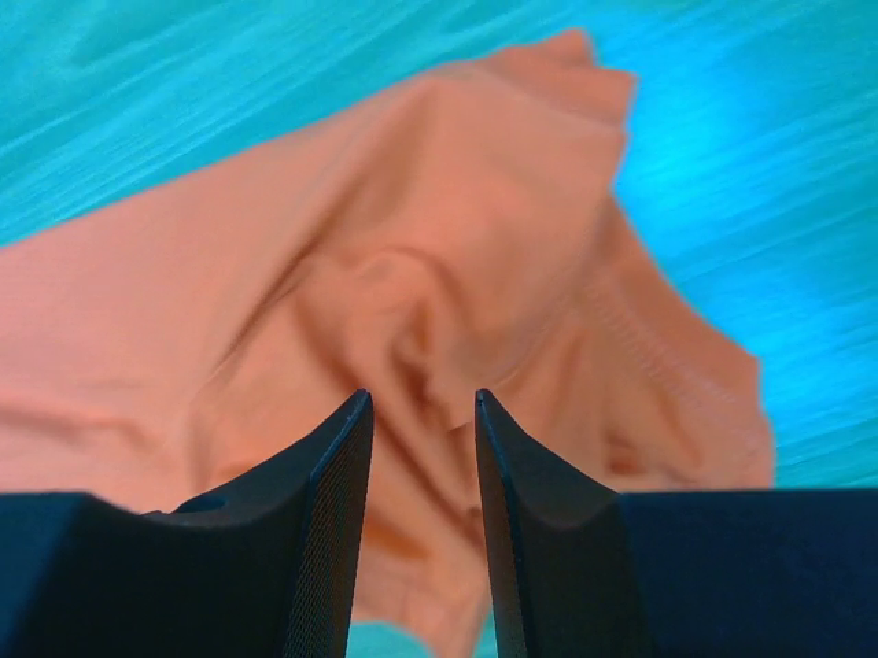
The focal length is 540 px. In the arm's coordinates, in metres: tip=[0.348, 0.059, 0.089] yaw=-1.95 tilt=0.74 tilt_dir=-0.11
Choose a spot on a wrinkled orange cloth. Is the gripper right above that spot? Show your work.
Wrinkled orange cloth: pixel (428, 247)
Going straight down, the gripper lands at: (458, 362)
Gap right in the image ≈ -0.013 m
Gap up in the image ≈ 0.042 m
Image right, in the arm's axes = (cos(yaw), sin(yaw)) = (cos(-1.95), sin(-1.95)) = (-0.370, -0.929)
Image up, in the arm's axes = (-sin(yaw), cos(yaw)) = (0.929, -0.370)
Move = gap right × image right + gap up × image up = -0.013 × (-0.370, -0.929) + 0.042 × (0.929, -0.370) = (0.044, -0.003) m
Goal = tip + move = (0.348, 0.059) + (0.044, -0.003) = (0.392, 0.056) m
Length of the move = √(0.044² + (-0.003)²) = 0.044 m
Lined up (within 0.02 m)? 0.044 ≥ 0.02, so no
